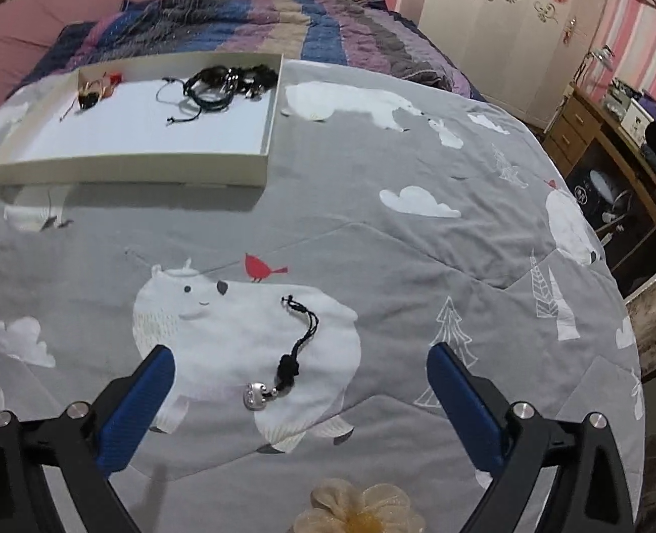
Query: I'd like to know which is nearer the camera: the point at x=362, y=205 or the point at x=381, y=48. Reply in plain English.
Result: The nearer one is the point at x=362, y=205.
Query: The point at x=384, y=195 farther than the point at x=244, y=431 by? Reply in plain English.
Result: By about 11.7 cm.
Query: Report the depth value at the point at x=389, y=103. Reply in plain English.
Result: The point at x=389, y=103 sits about 36.7 cm away.
